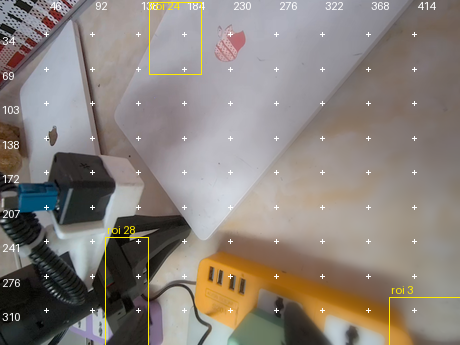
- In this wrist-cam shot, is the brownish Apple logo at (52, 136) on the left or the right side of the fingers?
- left
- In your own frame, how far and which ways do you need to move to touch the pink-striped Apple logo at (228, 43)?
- right by 0.013 meters; up by 0.115 meters; forward by 0.198 meters
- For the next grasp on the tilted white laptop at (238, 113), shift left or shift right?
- right
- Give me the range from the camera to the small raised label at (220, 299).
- around 0.202 meters
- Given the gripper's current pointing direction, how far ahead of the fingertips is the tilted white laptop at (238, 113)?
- around 0.162 meters
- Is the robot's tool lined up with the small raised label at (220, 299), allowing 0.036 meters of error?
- no
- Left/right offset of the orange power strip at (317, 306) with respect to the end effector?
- right by 0.074 meters
